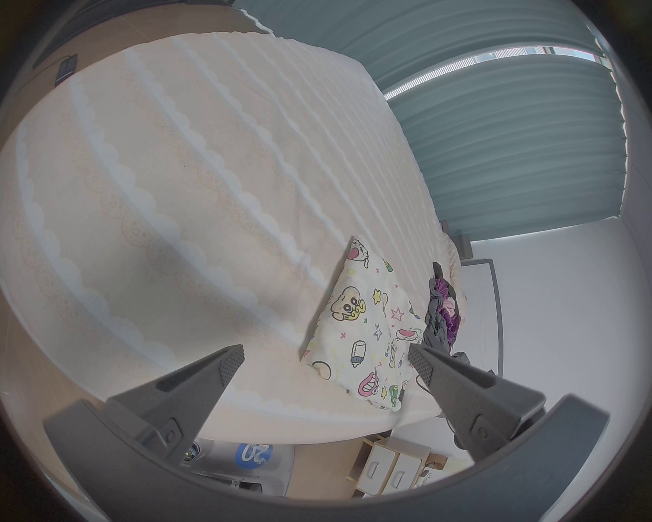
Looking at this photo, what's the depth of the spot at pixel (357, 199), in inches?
About 13in.
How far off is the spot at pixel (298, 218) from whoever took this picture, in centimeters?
About 21cm.
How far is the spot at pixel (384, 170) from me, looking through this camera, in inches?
About 19in.
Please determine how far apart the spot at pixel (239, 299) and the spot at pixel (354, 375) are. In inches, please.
About 7in.
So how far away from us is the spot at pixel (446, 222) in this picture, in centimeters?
About 172cm.
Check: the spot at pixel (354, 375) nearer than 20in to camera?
Yes.
